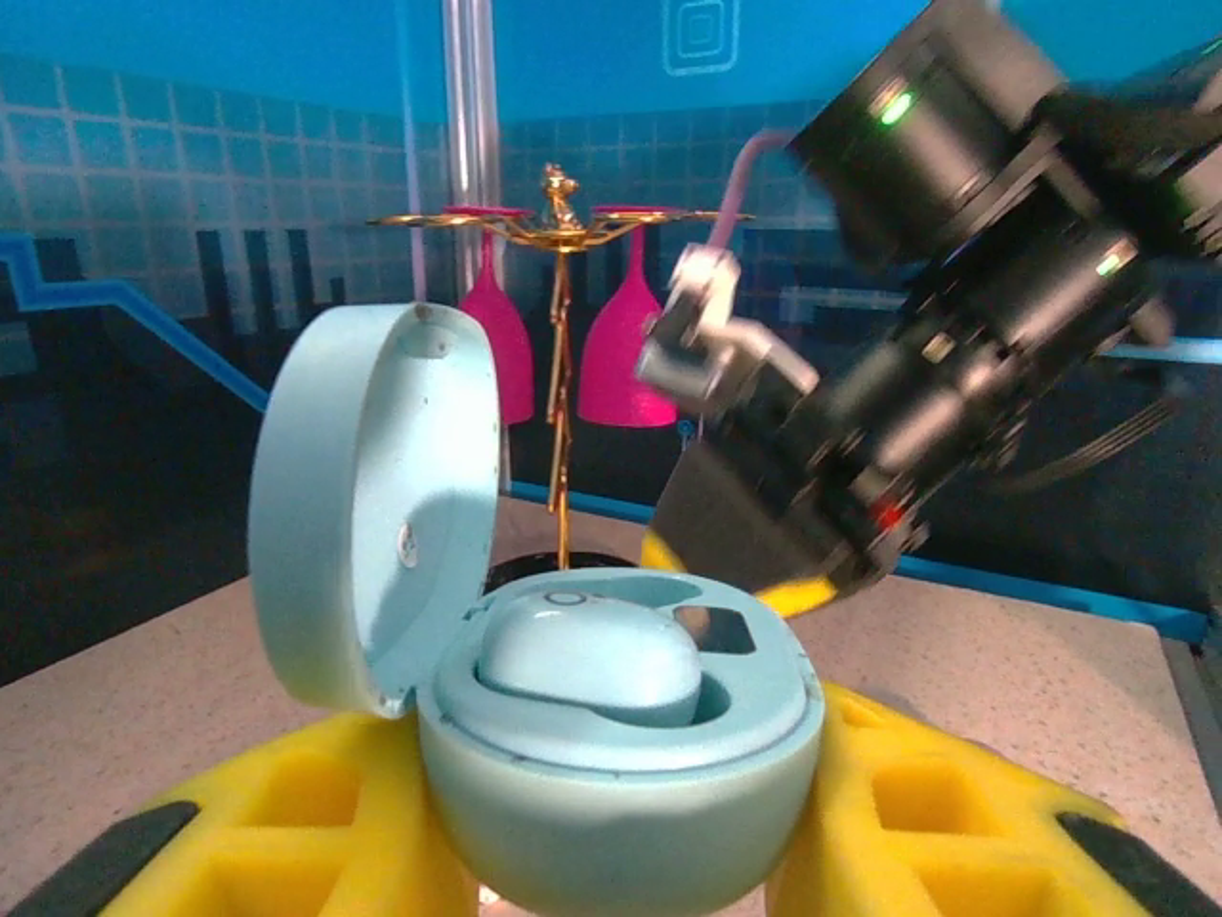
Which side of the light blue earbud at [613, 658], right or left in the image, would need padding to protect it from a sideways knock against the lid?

Left

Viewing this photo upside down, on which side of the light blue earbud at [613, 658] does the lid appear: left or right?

Right

